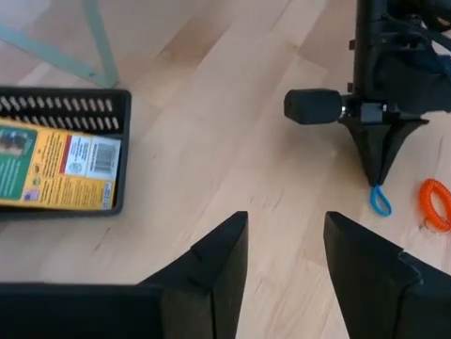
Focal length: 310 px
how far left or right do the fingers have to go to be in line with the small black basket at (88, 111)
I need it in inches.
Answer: left by 6.4
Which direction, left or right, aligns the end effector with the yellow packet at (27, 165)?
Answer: left
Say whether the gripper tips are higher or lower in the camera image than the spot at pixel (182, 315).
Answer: higher
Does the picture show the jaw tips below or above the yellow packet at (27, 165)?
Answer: below
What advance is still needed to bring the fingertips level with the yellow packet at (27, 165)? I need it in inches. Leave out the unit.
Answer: 5.2
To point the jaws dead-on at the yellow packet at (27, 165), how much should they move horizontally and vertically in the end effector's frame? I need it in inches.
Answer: left by 7.7, then down by 0.9
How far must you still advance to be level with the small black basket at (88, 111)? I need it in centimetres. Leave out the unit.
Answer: 17.7
